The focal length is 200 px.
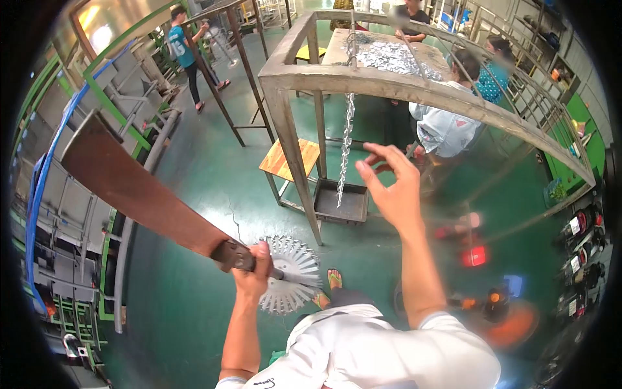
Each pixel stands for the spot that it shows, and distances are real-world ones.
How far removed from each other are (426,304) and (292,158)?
42.7cm

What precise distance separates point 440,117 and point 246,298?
112.9 cm

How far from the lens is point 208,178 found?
1893mm

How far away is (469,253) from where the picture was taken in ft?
4.049

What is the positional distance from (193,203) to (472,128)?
2.373 metres

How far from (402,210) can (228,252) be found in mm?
246

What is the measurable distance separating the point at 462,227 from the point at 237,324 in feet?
5.760

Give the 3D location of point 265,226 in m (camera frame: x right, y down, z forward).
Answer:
(-0.420, 0.296, 1.671)

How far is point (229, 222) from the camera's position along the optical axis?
1.684 m

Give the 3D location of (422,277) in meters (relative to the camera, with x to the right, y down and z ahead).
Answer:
(0.204, 0.160, 0.309)

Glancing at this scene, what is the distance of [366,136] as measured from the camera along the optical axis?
1777mm

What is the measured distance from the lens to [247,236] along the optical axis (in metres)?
1.626

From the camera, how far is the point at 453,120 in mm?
810

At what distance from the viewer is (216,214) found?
1.730 m

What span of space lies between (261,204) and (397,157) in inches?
63.22

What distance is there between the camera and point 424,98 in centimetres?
22.3

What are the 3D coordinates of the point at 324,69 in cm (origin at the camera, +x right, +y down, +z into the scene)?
(1.4, -16.7, 23.4)

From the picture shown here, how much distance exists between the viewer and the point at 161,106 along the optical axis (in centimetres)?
218.7
